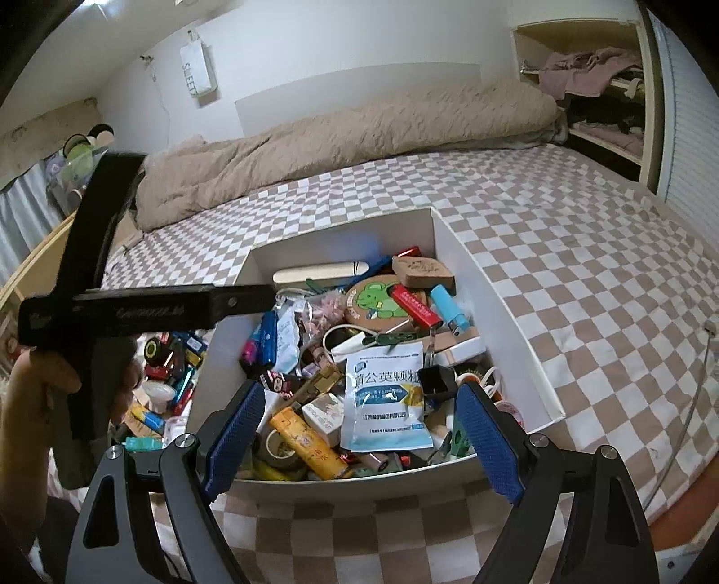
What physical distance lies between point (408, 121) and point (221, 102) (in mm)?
887

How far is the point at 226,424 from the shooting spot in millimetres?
81

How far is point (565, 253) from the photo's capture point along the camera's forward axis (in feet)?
1.264

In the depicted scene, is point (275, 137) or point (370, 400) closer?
point (370, 400)

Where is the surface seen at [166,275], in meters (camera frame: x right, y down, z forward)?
(-0.556, -0.097, 0.646)

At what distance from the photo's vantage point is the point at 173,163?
2.892ft

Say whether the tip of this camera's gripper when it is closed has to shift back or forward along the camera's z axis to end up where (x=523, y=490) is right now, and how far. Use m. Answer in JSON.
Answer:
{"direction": "back", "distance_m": 0.075}

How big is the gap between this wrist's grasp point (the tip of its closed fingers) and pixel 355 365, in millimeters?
109

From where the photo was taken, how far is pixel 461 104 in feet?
2.587

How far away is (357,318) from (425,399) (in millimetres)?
127

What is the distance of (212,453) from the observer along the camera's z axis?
0.223 feet

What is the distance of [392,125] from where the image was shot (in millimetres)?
808

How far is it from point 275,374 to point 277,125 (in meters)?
1.231

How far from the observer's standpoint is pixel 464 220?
20.14 inches

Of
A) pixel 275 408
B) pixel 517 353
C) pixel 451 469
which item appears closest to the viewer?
pixel 451 469

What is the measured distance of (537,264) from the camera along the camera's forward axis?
1.246 feet

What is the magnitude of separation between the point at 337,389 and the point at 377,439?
0.220 feet

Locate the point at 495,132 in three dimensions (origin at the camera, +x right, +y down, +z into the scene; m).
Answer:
(0.484, -0.639, 0.768)

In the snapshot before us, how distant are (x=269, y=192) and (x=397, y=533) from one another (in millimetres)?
1006

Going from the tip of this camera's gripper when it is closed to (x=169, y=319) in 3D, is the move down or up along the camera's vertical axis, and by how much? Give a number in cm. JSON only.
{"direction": "up", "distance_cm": 3.2}

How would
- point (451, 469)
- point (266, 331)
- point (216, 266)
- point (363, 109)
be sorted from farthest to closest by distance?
point (363, 109), point (216, 266), point (266, 331), point (451, 469)

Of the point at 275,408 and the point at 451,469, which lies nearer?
the point at 451,469

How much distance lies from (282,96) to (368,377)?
129.6cm

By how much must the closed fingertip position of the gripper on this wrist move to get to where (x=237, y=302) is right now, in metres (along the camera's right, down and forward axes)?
(-0.073, -0.040, 0.019)

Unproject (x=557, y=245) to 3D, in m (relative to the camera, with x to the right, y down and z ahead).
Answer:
(0.354, -0.116, 0.402)

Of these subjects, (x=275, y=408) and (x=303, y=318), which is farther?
(x=303, y=318)

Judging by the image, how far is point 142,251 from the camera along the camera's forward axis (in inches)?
32.38
